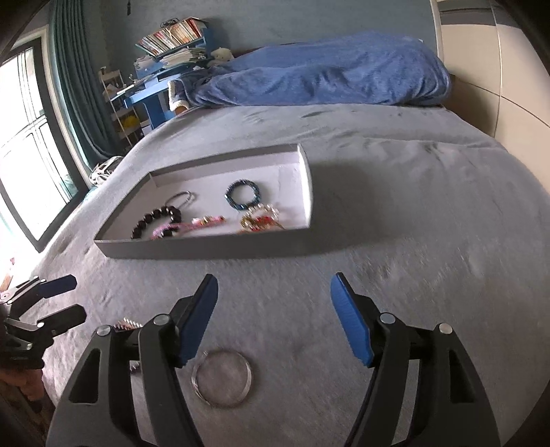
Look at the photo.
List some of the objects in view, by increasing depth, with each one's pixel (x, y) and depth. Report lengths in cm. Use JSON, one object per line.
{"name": "silver bangle bracelet", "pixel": [206, 355], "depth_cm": 13.6}
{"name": "pink braided bracelet", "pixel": [205, 221], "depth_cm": 24.7}
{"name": "black bead bracelet", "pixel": [175, 214], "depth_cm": 26.3}
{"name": "blue bead bracelet", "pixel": [256, 200], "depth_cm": 26.4}
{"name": "gray shallow box", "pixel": [282, 173], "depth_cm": 31.0}
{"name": "blue blanket", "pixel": [369, 67], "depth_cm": 65.6}
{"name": "blue desk", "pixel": [148, 96], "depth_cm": 123.2}

